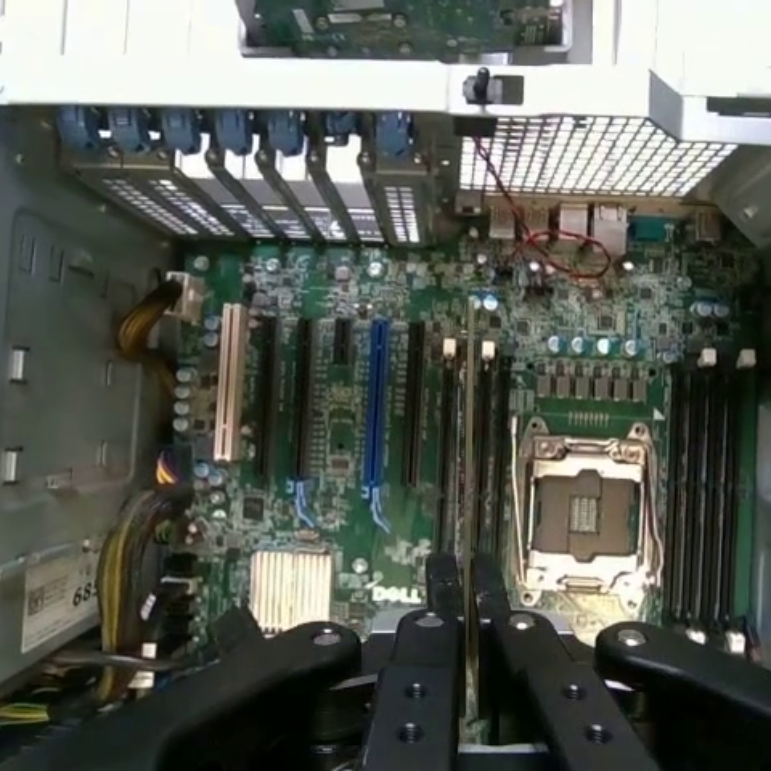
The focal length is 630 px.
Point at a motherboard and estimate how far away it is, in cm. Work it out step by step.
Location: (386, 408)
Opposite edges: (174, 428), (752, 428)
Size in pixels = 752 - 174 = 578 px
Real size ≈ 31.5 cm
Depth = focal length · real size / size in pixels = 630 · 31.5 / 578 = 34.3 cm
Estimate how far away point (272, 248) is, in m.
0.358
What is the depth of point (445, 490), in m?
0.344
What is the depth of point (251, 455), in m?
0.354
